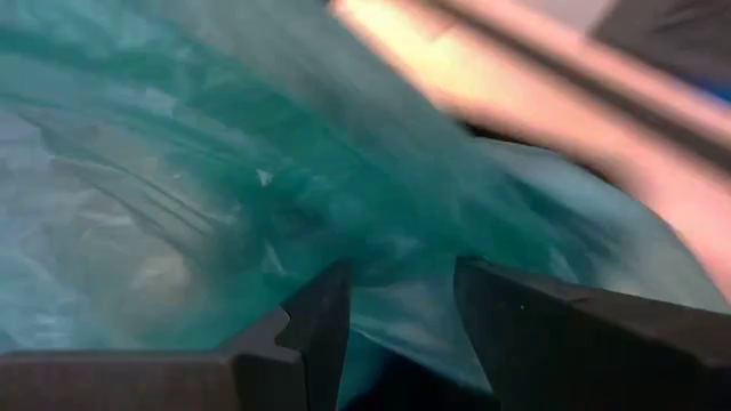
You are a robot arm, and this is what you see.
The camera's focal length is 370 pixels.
Input: Work out how far the surface at [700, 114] is from the camera's viewpoint. Give it in m. Leave out the unit.
Output: 0.300
Input: Measure the surface at [551, 376] to the surface at [700, 114], straight line. Give it in m. Leave out the unit.
Output: 0.356
Input: Which is nearest the camera out of the surface at [703, 191] and the surface at [536, 79]?
Output: surface at [703, 191]
Input: Okay, the surface at [463, 272] versus the surface at [573, 297]: which one's closer to the camera?
Output: surface at [573, 297]
Input: Which object, the surface at [551, 376] or the surface at [695, 232], has more distance to the camera?
Output: surface at [695, 232]
Input: Distance of the surface at [536, 79] relative to the surface at [573, 297], in m? Leave out the unit.
Output: 0.376
Input: Estimate, in the real 3D scene, the distance from the surface at [703, 191] to the surface at [463, 272]. Give it in m. Leave out the unit.
Output: 0.315
